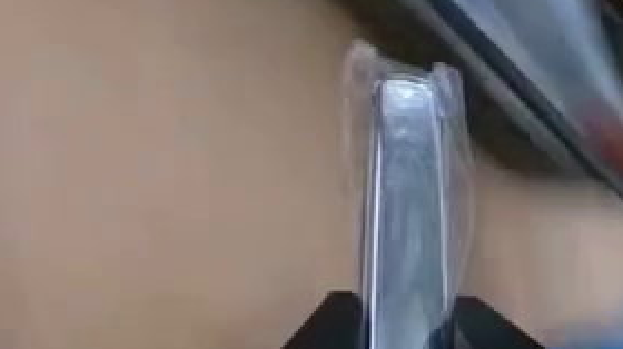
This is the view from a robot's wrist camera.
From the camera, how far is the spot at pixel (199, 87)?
8.3 inches
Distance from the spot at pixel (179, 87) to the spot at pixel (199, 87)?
0.2 inches
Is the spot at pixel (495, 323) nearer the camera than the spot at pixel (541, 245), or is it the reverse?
the spot at pixel (495, 323)
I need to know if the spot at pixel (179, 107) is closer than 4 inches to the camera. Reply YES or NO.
NO
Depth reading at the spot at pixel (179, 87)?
8.2 inches
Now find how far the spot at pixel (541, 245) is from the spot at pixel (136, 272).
5.3 inches
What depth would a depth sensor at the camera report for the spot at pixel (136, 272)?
7.7 inches
